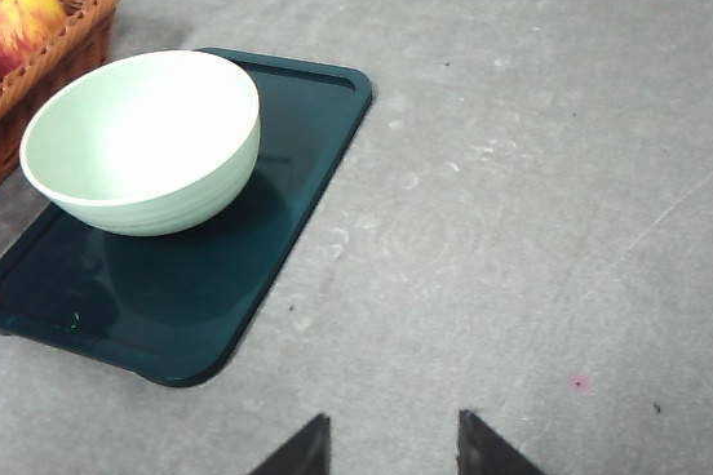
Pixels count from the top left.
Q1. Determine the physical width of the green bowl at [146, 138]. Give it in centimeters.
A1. Around 13.0 centimeters across.

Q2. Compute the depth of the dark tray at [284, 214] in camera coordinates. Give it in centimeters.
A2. 36.2 centimeters, roughly.

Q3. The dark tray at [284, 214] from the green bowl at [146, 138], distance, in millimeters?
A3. That's roughly 110 millimeters.

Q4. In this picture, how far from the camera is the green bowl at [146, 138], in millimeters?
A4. 384 millimeters from the camera.

